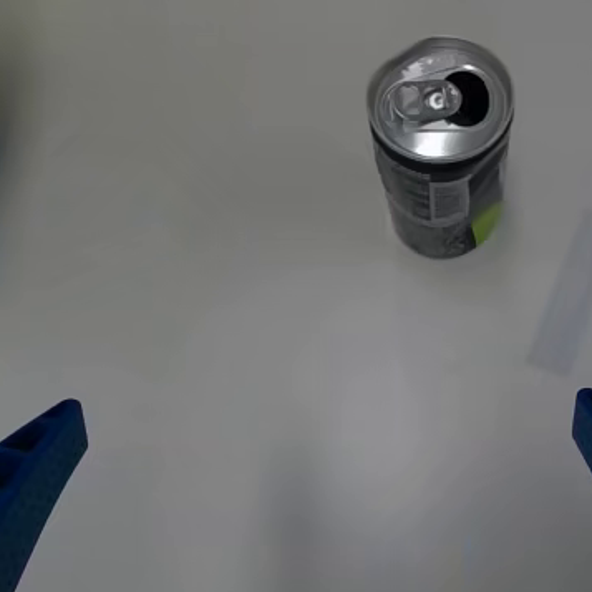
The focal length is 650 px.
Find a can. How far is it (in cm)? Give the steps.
Pixel: (438, 125)
Edges: (375, 147), (506, 147)
Span in the image = 506 - 375 = 131 px
Real span: about 4.7 cm
Distance from the camera = focal length * real span / span in the image = 650 * 4.7 / 131 = 23.3 cm
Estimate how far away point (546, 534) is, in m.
0.265
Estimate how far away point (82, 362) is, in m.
0.328
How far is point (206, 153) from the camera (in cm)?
36.2
